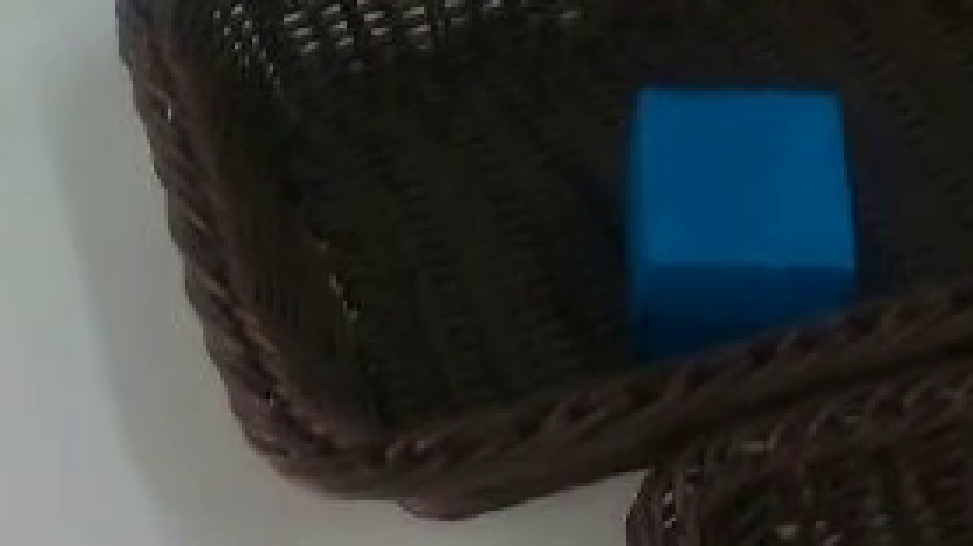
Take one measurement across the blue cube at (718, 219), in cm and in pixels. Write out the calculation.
Real size ≈ 5.2 cm
Edge pixels: (628, 224), (851, 213)
Apparent size = √((851 - 628)² + (224 - 213)²) = 223 px
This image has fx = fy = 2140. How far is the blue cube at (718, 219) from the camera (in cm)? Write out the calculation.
Depth = focal length · real size / apparent size = 2140 · 5.2 / 223 = 49.9 cm
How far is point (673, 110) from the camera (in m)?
0.53
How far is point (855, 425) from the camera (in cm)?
47.2
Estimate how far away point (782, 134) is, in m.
0.52
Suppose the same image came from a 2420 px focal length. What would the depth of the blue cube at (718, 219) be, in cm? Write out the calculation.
Depth = focal length · real size / apparent size = 2420 · 5.2 / 223 = 56.4 cm
